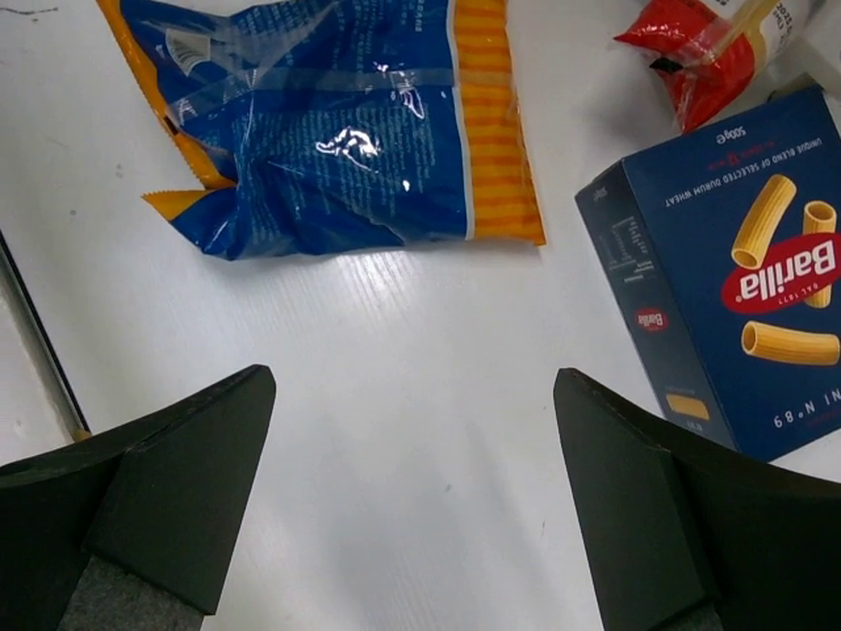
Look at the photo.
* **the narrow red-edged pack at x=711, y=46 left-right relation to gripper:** right
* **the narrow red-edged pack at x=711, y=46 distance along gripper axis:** 209 millimeters
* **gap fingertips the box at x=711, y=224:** 232 millimeters
